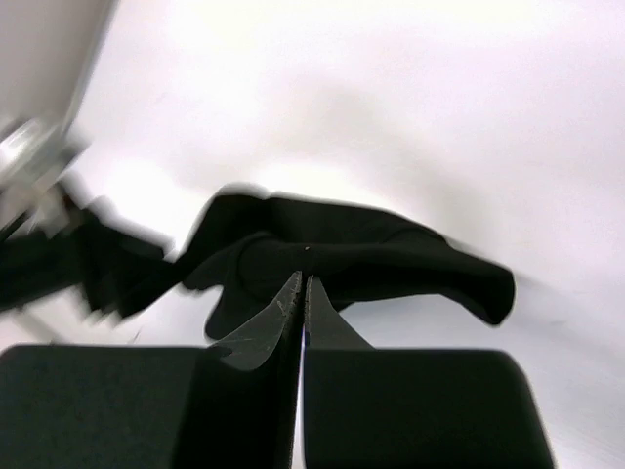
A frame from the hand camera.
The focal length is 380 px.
**I want to know how far point (358, 150) is from the camera.
A) 78.7 centimetres
B) 27.7 centimetres
C) 132.6 centimetres
D) 46.7 centimetres**
D

**I want to know how far point (499, 168) is from the camera.
A) 41.5 centimetres
B) 27.8 centimetres
C) 62.0 centimetres**
A

**I want to know how far point (274, 113) is from the camera.
A) 104.8 centimetres
B) 216.3 centimetres
C) 446.4 centimetres
D) 50.8 centimetres**
D

**I want to know how far point (344, 314) is from the camera.
A) 67.7 centimetres
B) 147.0 centimetres
C) 45.9 centimetres
D) 99.7 centimetres**
C

**I want to know how far point (335, 87) is from the camera.
A) 92.2 centimetres
B) 176.6 centimetres
C) 48.2 centimetres**
C

